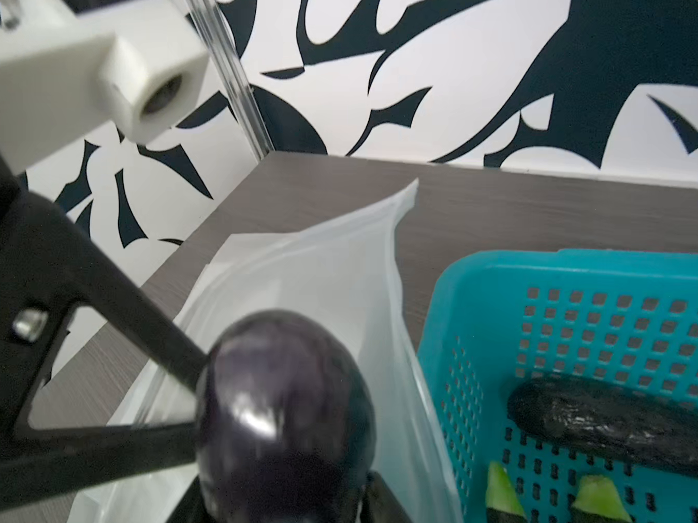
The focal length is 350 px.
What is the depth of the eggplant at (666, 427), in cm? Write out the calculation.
Physical size ~ 3.4 cm
Opposite edges: (655, 467), (672, 406)
Size in pixels = sqrt((672 - 655)**2 + (467 - 406)**2) = 63 px
Depth = focal length * physical size / size in pixels = 350 * 3.4 / 63 = 18.9 cm
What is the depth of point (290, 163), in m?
0.605
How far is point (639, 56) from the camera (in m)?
0.309
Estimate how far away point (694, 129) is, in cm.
31.7
